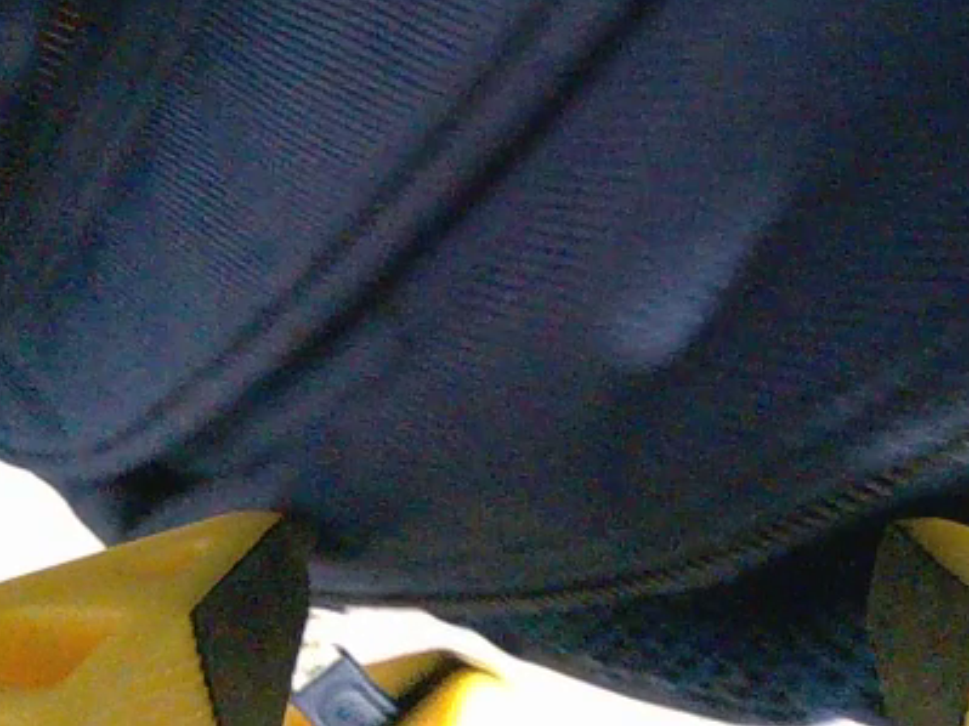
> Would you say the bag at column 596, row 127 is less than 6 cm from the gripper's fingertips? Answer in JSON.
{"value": true}
